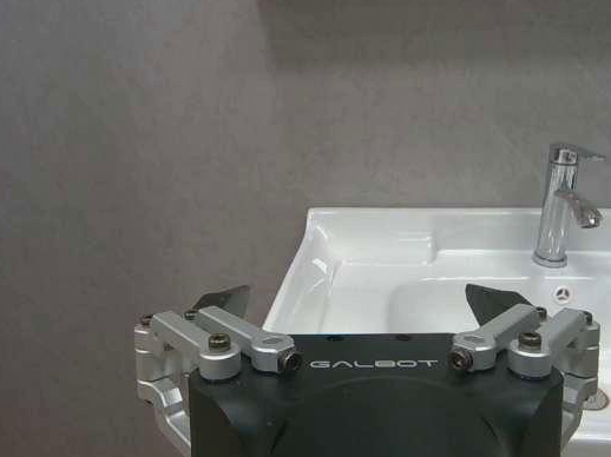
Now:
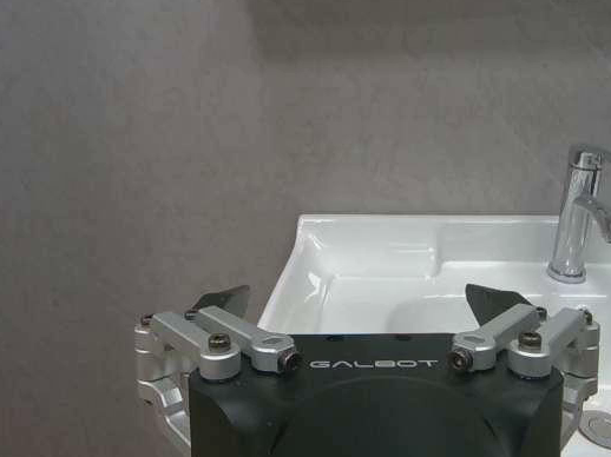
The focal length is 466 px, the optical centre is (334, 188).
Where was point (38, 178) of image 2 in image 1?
[69, 176]
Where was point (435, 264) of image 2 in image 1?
[432, 251]
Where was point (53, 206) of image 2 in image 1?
[82, 202]
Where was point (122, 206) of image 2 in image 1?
[145, 202]
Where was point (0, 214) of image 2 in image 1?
[33, 210]
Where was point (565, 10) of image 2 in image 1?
[546, 23]
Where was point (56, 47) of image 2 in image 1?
[88, 57]
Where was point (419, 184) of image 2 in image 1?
[416, 180]
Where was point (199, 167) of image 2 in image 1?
[217, 166]
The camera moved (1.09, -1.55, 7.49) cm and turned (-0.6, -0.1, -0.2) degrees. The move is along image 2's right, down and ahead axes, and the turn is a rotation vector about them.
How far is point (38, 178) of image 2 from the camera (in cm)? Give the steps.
Same point in image 1: (69, 176)
Lens distortion: small
Without the rotation = (69, 176) rotated by (0.6, 0.1, 0.2) degrees = (70, 170)
Disparity in x = 70 - 38 = 32 px
Pixels from centre = 70 - 334 = -264 px
Depth = (focal length * move right - pixels from centre * move ahead) / disparity = (466 * 1.09 - (-264) * 7.49) / 32 = (507.94 - (-1977.36)) / 32 = 2485.3 / 32 = 77.7 cm
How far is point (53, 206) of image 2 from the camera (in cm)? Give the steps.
Same point in image 1: (82, 202)
Lens distortion: small
Without the rotation = (82, 202) rotated by (0.6, 0.1, 0.2) degrees = (83, 196)
Disparity in x = 83 - 53 = 30 px
Pixels from centre = 83 - 334 = -251 px
Depth = (focal length * move right - pixels from centre * move ahead) / disparity = (466 * 1.09 - (-251) * 7.49) / 30 = (507.94 - (-1879.99)) / 30 = 2387.93 / 30 = 79.6 cm
